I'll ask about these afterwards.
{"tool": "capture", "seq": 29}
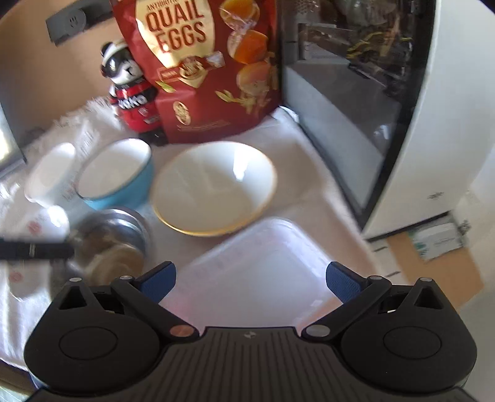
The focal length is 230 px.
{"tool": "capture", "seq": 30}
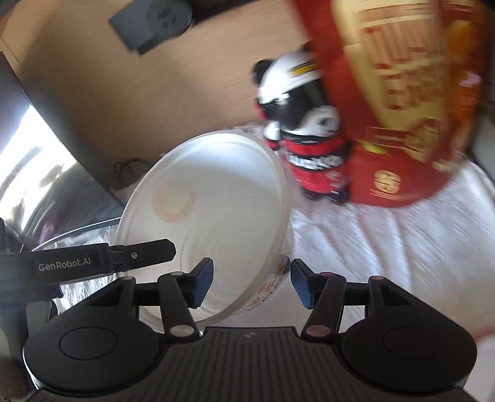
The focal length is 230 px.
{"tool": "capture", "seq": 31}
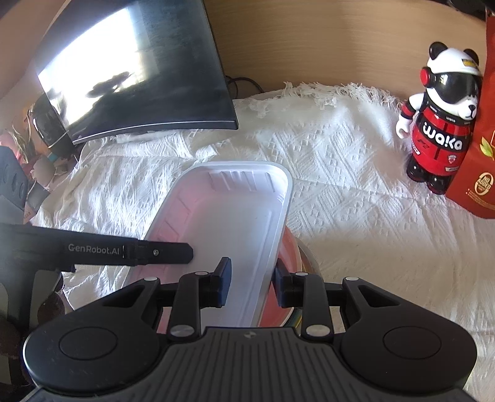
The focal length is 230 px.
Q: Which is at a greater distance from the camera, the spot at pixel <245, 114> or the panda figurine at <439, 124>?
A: spot at pixel <245, 114>
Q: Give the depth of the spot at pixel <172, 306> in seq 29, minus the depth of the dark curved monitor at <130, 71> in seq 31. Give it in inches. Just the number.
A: -4.7
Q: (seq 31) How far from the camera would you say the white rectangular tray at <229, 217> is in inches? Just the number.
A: 7.3
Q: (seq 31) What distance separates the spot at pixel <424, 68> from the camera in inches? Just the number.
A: 7.4
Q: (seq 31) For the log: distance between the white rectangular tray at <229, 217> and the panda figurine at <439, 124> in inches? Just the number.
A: 11.7
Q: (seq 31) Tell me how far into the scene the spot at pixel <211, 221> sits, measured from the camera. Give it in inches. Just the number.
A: 7.4
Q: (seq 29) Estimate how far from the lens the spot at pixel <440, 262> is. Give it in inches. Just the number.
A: 9.6
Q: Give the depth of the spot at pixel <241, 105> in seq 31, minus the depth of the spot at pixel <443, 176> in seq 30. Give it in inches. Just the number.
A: 6.2
